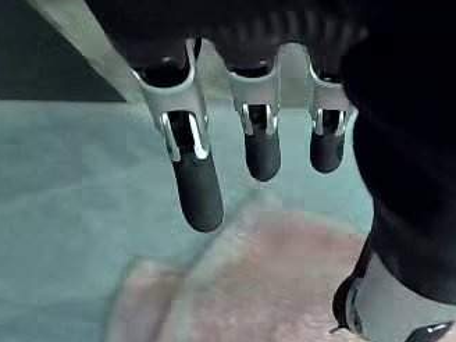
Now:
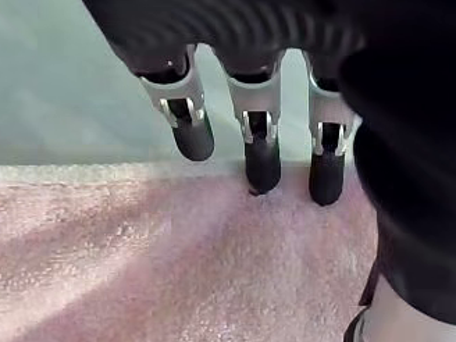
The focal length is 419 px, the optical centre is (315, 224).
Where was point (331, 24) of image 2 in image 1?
on the gripper
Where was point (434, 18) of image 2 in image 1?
on the gripper
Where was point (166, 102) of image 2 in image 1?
on the gripper
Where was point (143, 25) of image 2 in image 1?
on the gripper
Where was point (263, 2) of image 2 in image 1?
on the gripper
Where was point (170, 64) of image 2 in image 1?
on the gripper
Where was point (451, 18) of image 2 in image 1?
on the gripper
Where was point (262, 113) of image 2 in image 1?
on the gripper
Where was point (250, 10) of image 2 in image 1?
on the gripper
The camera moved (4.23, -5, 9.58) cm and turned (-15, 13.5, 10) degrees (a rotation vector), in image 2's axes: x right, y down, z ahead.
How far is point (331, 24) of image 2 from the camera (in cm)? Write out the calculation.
In image 1: it moves with the camera, so can't triangulate
Depth ≈ 6.7 cm
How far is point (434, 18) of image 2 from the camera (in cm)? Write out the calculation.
In image 1: it moves with the camera, so can't triangulate
Depth ≈ 5.0 cm
